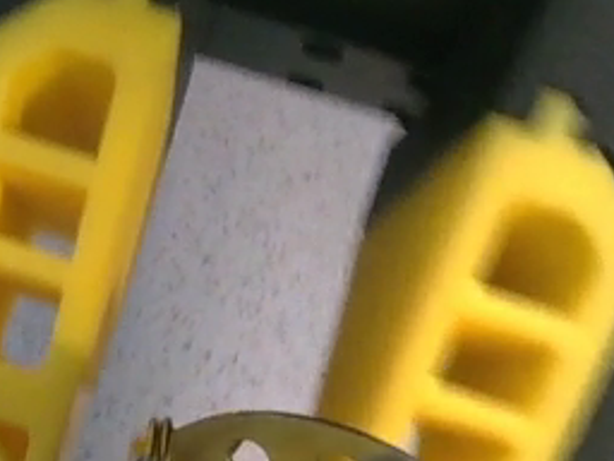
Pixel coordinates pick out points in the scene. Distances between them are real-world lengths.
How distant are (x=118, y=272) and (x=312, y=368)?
0.274 metres

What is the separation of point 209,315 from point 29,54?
0.306 metres

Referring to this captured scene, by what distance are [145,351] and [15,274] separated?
291 mm

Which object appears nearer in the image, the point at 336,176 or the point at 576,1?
the point at 576,1

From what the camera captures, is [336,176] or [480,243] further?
[336,176]

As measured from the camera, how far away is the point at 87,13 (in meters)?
0.091

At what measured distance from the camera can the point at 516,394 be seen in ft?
0.336

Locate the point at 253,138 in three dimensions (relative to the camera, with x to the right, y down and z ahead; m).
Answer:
(-0.029, -0.047, 0.482)

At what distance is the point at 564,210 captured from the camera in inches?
3.80

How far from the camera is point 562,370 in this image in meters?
0.099

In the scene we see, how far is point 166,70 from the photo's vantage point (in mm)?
93

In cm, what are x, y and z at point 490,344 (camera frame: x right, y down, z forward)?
(1.8, 1.2, 10.2)

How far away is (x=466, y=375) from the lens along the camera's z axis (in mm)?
107

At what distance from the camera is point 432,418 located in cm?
10.0

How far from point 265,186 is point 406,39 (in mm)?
320

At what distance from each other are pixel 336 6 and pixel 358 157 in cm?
33.5

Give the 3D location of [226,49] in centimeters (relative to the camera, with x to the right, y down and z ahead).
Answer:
(-1.3, -2.8, 14.4)

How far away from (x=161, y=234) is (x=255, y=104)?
0.352 ft

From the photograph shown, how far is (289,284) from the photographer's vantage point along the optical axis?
0.403 m

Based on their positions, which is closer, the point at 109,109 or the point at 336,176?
the point at 109,109

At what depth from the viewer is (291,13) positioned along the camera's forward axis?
0.134 m
